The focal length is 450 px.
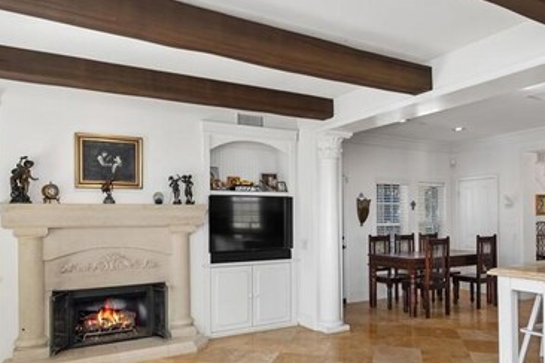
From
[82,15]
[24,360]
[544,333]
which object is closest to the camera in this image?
[82,15]

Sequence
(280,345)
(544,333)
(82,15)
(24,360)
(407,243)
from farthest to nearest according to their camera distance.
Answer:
(407,243) > (280,345) > (24,360) > (544,333) > (82,15)

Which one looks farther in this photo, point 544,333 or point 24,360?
point 24,360

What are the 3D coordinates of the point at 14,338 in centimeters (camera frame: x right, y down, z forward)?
(-237, 145, 407)

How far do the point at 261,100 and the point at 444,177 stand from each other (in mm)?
4825

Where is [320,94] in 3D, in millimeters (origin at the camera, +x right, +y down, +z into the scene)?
(513, -897, 4833)

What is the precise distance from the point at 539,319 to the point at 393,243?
235 centimetres

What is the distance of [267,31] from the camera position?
10.1ft

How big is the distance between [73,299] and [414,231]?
5498 mm

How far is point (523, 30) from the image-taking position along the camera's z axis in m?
3.08

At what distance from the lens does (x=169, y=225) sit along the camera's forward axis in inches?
186

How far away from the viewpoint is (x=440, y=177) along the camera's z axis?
8.03 meters

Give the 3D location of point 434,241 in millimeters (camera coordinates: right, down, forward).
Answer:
(2104, 796, 5761)

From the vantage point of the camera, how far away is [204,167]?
5.08m

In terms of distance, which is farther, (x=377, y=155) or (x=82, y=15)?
(x=377, y=155)

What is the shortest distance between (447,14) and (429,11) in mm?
131

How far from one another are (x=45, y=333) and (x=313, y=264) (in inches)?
115

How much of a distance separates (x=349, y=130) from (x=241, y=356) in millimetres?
2738

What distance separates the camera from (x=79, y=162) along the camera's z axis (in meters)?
4.49

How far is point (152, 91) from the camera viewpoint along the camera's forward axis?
3.99m

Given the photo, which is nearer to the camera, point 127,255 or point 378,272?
point 127,255

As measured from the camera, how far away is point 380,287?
23.6ft

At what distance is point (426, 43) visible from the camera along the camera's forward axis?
3.43 m
